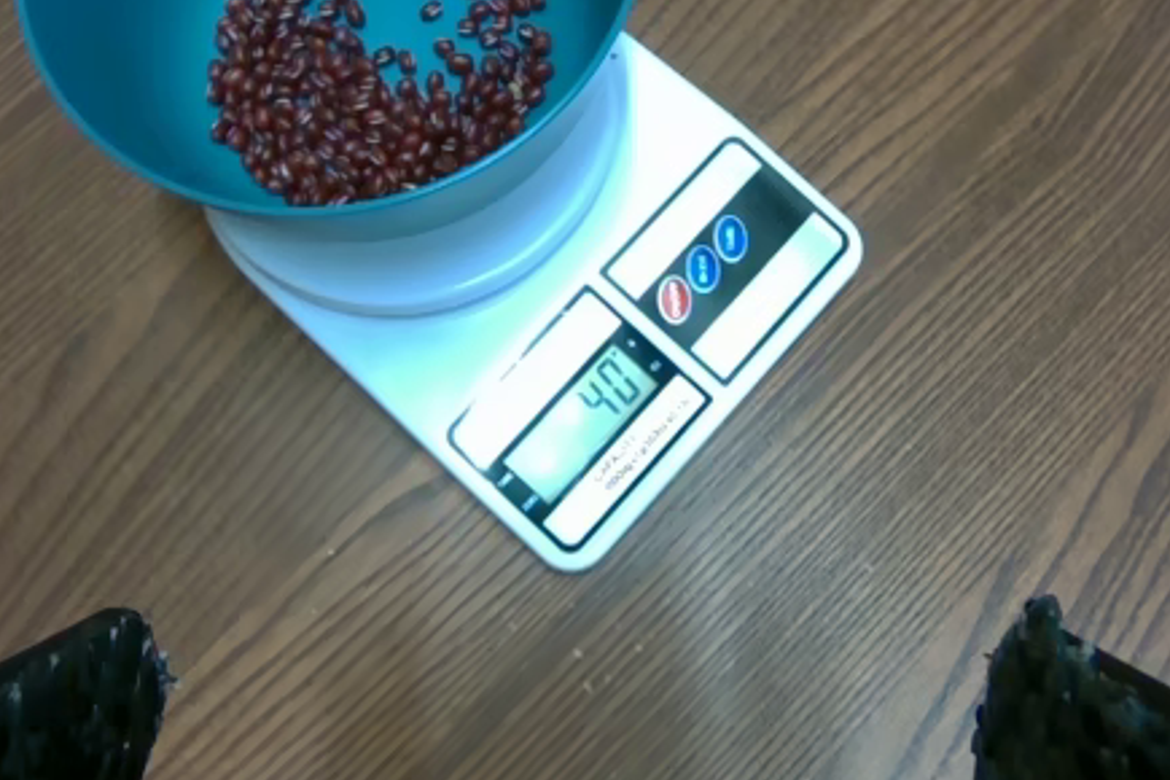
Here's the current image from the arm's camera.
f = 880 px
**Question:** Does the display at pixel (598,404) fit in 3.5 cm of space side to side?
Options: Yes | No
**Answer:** Yes

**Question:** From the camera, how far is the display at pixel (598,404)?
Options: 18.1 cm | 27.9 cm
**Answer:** 27.9 cm

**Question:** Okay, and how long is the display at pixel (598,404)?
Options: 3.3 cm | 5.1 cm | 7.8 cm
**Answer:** 5.1 cm

